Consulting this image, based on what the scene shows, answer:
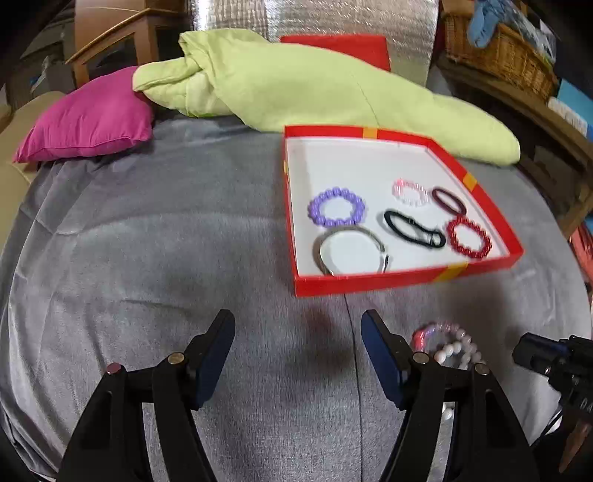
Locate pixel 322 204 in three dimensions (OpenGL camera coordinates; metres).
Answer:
(0.028, 0.053, -0.237)

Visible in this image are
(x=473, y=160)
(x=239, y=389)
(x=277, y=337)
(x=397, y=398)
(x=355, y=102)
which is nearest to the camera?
(x=397, y=398)

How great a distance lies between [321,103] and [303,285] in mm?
322

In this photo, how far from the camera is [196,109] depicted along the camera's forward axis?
33.0cm

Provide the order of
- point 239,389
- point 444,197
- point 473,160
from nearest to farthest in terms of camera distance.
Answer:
1. point 239,389
2. point 444,197
3. point 473,160

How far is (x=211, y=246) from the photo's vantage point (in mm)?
209

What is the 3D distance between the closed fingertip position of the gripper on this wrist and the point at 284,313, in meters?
0.040

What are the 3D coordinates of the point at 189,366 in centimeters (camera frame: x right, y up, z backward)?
(-3.9, -4.1, -6.9)

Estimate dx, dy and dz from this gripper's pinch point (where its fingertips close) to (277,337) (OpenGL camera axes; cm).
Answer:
(-1.4, -2.5, -2.6)

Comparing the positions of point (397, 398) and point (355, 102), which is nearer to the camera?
point (397, 398)

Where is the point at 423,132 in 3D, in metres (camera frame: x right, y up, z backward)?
(0.238, 0.228, -0.331)

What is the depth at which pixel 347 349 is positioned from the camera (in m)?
0.151

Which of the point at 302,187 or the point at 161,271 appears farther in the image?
the point at 302,187

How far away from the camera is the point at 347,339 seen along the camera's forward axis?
155mm

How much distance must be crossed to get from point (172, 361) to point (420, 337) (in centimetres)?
16.2

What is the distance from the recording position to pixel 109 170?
0.344 m

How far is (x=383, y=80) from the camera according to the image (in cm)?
30.1

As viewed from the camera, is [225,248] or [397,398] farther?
[225,248]

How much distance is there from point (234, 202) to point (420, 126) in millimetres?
360

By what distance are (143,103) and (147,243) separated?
0.341 m

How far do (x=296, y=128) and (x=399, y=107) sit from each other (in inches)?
7.93

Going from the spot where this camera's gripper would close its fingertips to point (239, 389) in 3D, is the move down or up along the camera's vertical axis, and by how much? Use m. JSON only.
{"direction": "down", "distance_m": 0.057}

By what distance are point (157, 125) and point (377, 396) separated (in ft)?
1.890

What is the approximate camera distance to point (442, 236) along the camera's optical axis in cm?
19.6

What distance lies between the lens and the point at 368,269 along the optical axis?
18.7cm

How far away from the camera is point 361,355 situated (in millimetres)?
148

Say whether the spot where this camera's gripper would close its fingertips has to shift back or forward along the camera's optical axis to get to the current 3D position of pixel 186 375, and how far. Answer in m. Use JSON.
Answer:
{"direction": "back", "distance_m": 0.065}
